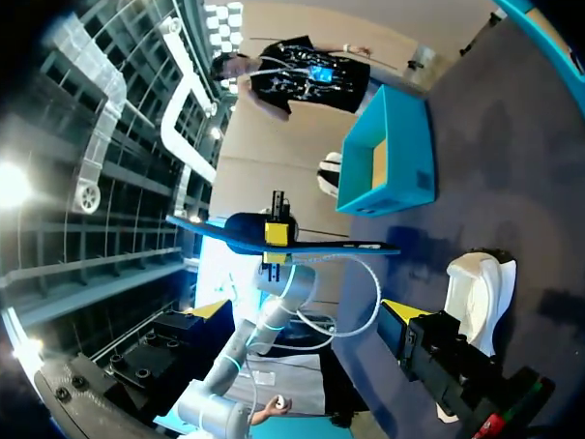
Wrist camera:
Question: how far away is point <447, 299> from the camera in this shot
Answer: 0.218 m

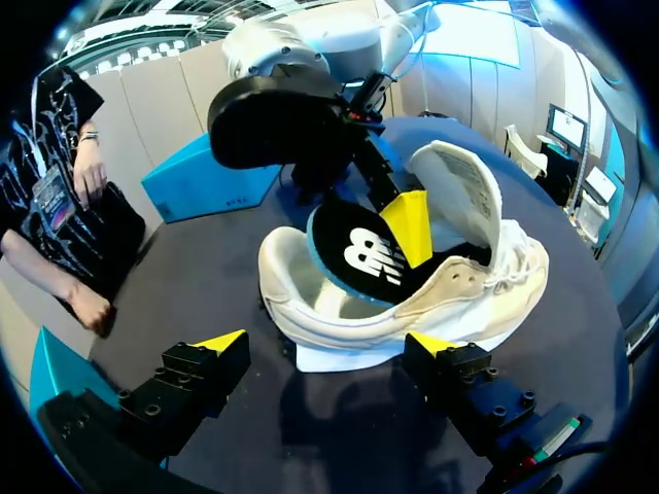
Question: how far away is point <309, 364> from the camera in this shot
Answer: 0.166 m

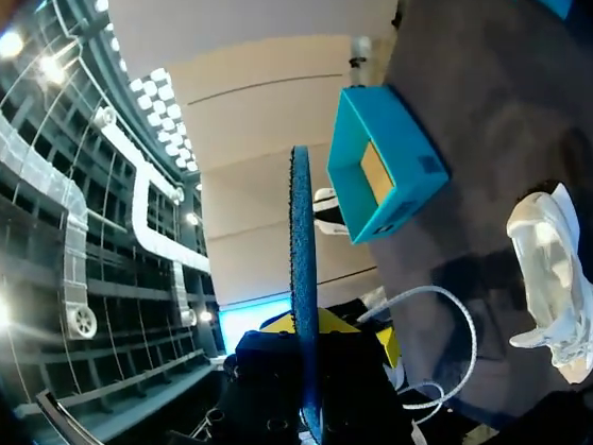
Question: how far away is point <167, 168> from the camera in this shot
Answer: 5.937 m

